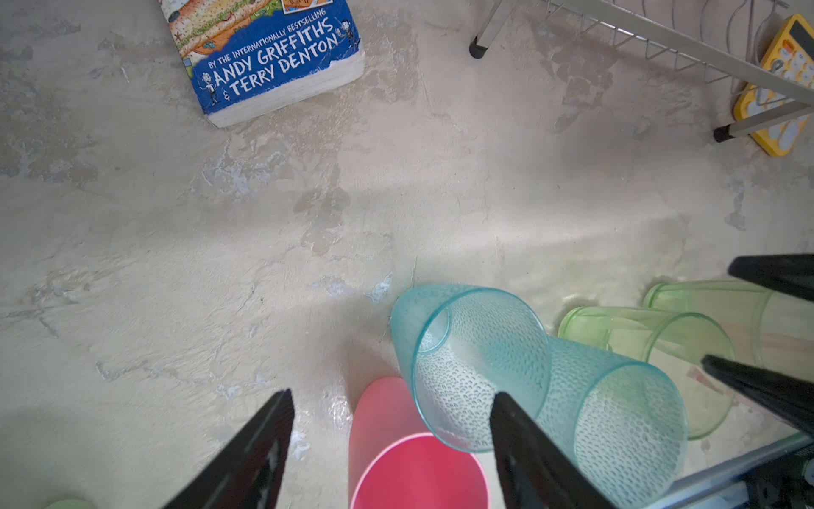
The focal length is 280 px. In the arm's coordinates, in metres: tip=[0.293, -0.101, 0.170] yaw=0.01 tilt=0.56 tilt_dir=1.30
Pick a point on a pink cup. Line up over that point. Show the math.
Pink cup: pixel (408, 481)
Where the gripper would land: (357, 322)
Error right in the image ~ 0.038 m
Error up in the image ~ -0.106 m
Image right, in the arm's axes = (cos(yaw), sin(yaw)) = (cos(0.01), sin(0.01)) = (1.000, 0.010)
Image up, in the arm's axes = (-sin(yaw), cos(yaw)) = (-0.010, 1.000)
Move = error right * image right + error up * image up = 0.038 * (1.000, 0.010) + (-0.106) * (-0.010, 1.000) = (0.039, -0.106) m
Goal = tip + move = (0.293, -0.101) + (0.039, -0.106) = (0.332, -0.207) m
Length of the move = sqrt(0.039**2 + (-0.106)**2) = 0.113 m
Lined up before moving (within 0.02 m)? 0.113 >= 0.02, so no
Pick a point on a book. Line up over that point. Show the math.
Book: pixel (267, 54)
Where the gripper would land: (357, 322)
Error right in the image ~ -0.070 m
Error up in the image ~ 0.196 m
Image right, in the arm's axes = (cos(yaw), sin(yaw)) = (cos(0.01), sin(0.01)) = (1.000, 0.010)
Image up, in the arm's axes = (-sin(yaw), cos(yaw)) = (-0.010, 1.000)
Move = error right * image right + error up * image up = -0.070 * (1.000, 0.010) + 0.196 * (-0.010, 1.000) = (-0.072, 0.195) m
Goal = tip + move = (0.293, -0.101) + (-0.072, 0.195) = (0.221, 0.094) m
Length of the move = sqrt((-0.072)**2 + 0.195**2) = 0.208 m
Lined up before moving (within 0.02 m)? 0.208 >= 0.02, so no
